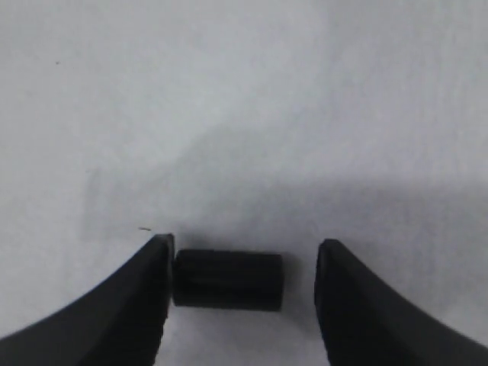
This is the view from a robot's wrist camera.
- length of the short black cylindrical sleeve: 33 millimeters
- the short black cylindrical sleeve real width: 17 millimeters
